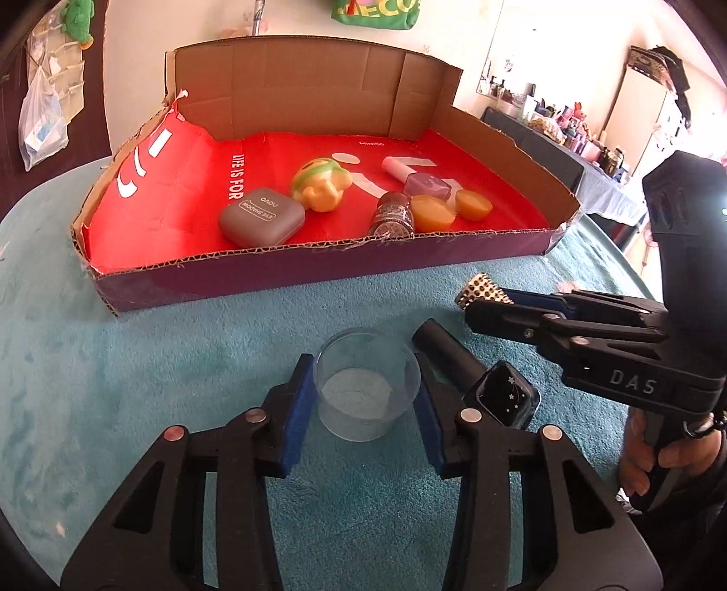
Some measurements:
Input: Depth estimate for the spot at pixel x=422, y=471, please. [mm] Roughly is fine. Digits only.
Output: 103
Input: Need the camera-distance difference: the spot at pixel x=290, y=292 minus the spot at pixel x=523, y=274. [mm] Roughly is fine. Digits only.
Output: -55
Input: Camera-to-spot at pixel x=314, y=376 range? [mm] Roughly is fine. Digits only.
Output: 105
